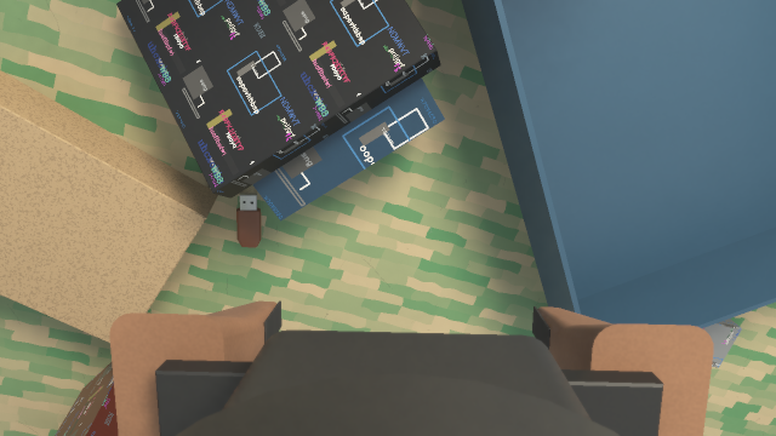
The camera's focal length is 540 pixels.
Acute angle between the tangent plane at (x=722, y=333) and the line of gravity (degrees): 90
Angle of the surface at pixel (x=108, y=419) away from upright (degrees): 0
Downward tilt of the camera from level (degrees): 66
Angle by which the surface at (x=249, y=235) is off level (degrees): 1
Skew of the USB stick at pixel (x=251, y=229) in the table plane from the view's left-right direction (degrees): 86
